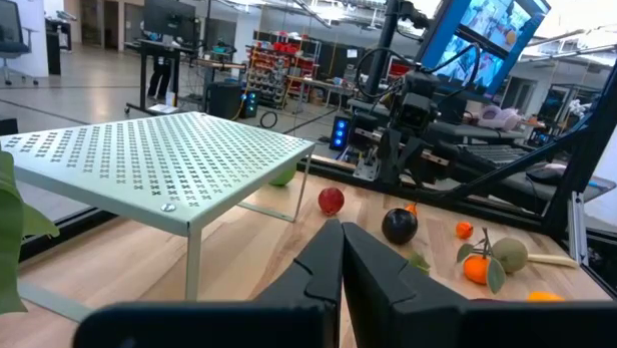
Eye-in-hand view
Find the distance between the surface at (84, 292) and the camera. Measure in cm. The camera is 26.8 centimeters from the surface at (84, 292).
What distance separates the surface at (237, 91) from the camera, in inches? The surface at (237, 91) sits about 131.1 inches away.
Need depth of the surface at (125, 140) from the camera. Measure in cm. 29.7 centimeters or so.
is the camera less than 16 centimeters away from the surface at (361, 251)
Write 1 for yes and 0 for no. 1
